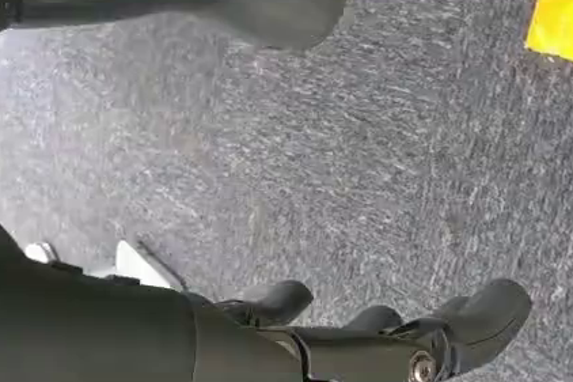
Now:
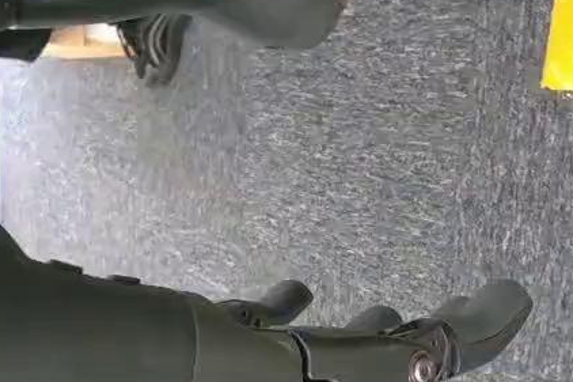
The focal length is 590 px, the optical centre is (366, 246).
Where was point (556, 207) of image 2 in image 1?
[524, 168]
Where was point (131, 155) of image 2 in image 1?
[105, 65]
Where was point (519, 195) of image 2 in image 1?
[490, 152]
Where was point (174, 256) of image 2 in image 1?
[144, 174]
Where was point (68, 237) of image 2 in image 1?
[35, 143]
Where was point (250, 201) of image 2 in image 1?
[225, 128]
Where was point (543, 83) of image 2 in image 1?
[527, 43]
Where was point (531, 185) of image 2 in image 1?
[503, 144]
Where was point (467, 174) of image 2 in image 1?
[443, 126]
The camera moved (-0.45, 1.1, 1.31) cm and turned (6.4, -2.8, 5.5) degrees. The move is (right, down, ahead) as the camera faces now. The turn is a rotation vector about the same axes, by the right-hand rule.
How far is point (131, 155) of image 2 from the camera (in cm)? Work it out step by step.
In image 1: (105, 65)
Lens distortion: small
Corrected for the turn = (105, 65) rotated by (-6.4, 2.8, -5.5) degrees = (132, 161)
Parallax in y = 161 - 155 = 6 px, too small to triangulate
Estimated depth ≈ 133.4 cm
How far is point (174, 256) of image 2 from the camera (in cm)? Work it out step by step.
In image 1: (144, 174)
Lens distortion: small
Corrected for the turn = (144, 174) rotated by (-6.4, 2.8, -5.5) degrees = (175, 261)
Parallax in y = 261 - 256 = 5 px, too small to triangulate
Estimated depth ≈ 123.8 cm
